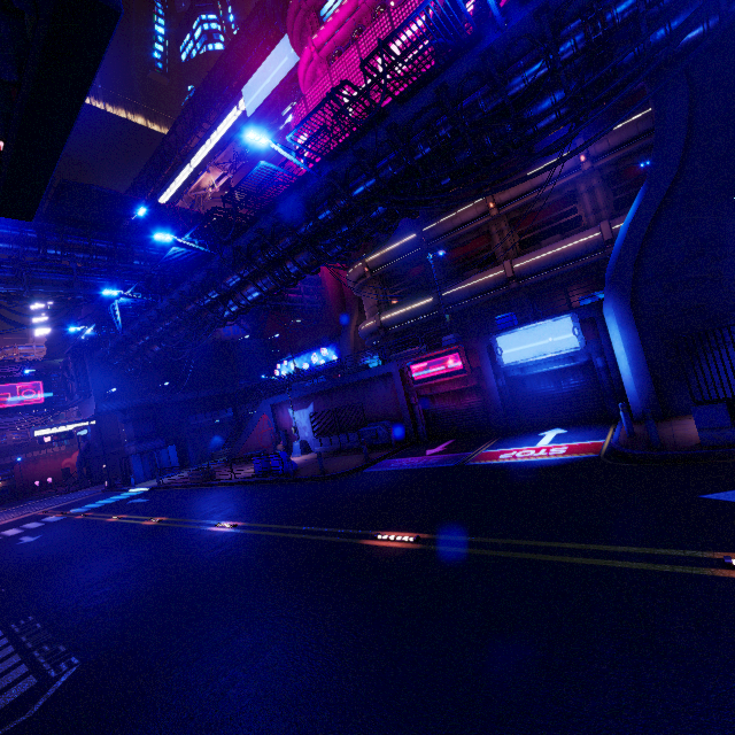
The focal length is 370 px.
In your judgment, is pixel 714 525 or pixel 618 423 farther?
pixel 618 423

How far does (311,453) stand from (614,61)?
2438 centimetres

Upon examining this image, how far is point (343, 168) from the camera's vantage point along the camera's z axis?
14695mm

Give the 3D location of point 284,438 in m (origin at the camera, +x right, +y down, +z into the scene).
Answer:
(-6.27, 5.32, 27.66)

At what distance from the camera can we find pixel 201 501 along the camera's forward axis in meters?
19.0

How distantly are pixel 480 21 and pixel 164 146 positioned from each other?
56.9 metres

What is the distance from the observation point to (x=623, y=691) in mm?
3602

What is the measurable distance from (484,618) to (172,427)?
1626 inches

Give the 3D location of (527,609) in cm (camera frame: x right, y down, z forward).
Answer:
(222, 335, 510)

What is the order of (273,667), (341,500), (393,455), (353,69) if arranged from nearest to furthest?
1. (273,667)
2. (341,500)
3. (393,455)
4. (353,69)

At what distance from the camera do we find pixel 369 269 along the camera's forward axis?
93.3 feet

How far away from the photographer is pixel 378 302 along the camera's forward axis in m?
29.1

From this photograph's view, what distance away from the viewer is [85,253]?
2517 centimetres

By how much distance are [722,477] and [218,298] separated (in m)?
24.3

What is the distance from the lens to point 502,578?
596cm

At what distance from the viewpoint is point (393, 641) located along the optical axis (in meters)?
5.09

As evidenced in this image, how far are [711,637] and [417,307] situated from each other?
23224 mm

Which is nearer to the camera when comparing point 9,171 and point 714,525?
point 9,171

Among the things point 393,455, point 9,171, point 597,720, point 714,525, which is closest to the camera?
point 9,171

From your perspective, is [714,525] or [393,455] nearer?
[714,525]

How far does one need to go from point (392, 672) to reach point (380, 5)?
36.6m

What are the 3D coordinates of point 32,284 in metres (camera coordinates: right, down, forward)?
(-20.51, -5.10, 22.52)

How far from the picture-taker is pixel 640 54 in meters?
10.3
